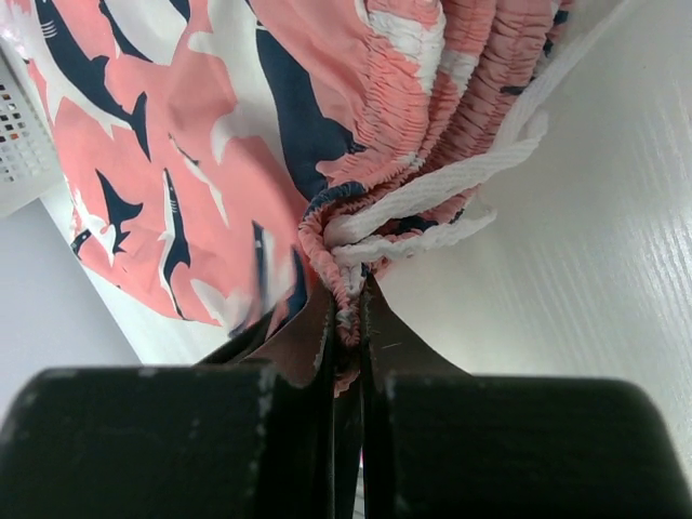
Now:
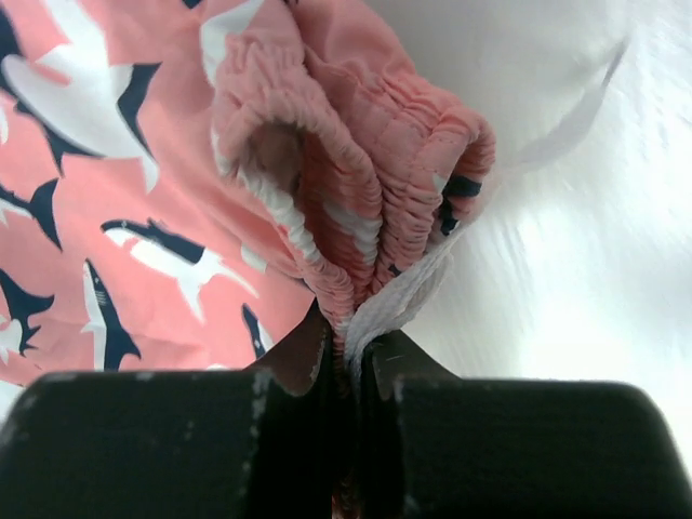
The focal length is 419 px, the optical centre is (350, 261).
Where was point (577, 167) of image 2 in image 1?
out of view
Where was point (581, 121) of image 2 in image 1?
out of view
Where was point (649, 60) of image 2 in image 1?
out of view
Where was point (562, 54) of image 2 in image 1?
out of view
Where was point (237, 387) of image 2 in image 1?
on the gripper
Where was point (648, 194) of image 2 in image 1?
out of view
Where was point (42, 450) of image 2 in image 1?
on the gripper
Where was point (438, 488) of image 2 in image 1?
on the gripper
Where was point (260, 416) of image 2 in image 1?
on the gripper
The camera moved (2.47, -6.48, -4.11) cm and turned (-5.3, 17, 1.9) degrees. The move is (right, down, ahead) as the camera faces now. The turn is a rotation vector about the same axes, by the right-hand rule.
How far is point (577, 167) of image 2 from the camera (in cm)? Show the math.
In image 1: out of view, so can't triangulate
Depth by eye ≈ 15.7 cm
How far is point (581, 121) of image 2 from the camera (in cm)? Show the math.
In image 1: out of view, so can't triangulate
Depth by eye ≈ 15.0 cm
